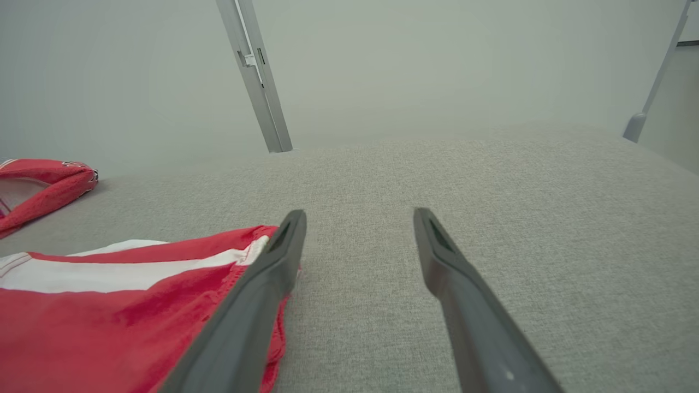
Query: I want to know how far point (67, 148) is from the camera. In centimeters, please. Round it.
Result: 79 centimeters
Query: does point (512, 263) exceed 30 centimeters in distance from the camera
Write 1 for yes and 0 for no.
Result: 0
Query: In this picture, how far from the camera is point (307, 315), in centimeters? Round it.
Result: 19 centimeters
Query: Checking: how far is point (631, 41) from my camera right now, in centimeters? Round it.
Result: 59 centimeters
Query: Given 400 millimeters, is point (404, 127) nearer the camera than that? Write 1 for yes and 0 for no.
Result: 0
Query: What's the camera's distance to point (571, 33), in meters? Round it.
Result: 0.59 meters
